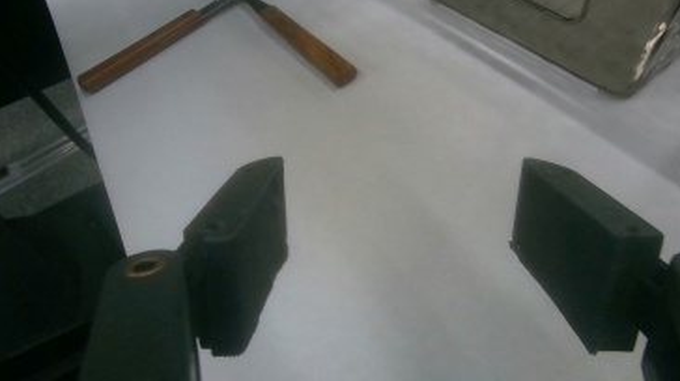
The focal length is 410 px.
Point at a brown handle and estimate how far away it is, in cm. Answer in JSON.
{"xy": [109, 70], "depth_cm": 28.3}
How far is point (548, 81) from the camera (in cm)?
22.3
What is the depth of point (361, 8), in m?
0.292
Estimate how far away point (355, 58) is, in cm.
26.0
